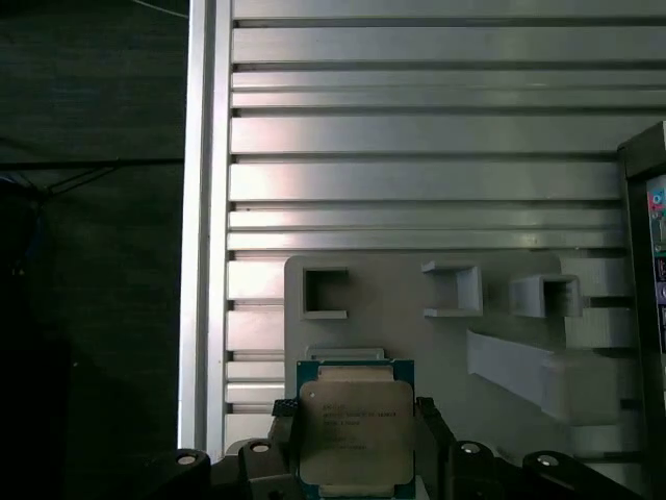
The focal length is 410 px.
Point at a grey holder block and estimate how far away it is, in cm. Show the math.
Location: (539, 296)
Edge pixels: (510, 295), (580, 295)
Span in pixels = 580 − 510 = 70 px
Physical span ≈ 4.9 cm
Depth = focal length × physical span / span in pixels = 410 × 4.9 / 70 = 28.7 cm
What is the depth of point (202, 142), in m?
0.342
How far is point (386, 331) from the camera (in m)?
0.320
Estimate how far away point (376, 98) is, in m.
0.345
